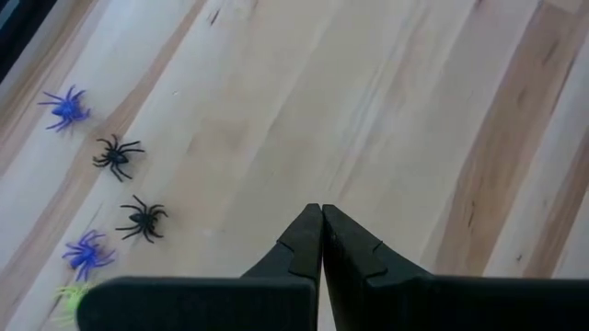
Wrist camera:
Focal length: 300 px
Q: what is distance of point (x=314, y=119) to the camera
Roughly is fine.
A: 8 in.
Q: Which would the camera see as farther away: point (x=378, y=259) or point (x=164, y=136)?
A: Point (x=164, y=136).
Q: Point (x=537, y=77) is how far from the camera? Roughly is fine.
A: 9 in.
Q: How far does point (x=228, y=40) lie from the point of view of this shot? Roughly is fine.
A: 9 in.
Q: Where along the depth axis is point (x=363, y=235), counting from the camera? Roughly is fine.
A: 3 in.
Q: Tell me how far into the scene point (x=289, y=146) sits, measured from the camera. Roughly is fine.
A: 8 in.
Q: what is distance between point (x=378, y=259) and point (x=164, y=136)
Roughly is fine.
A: 7 in.
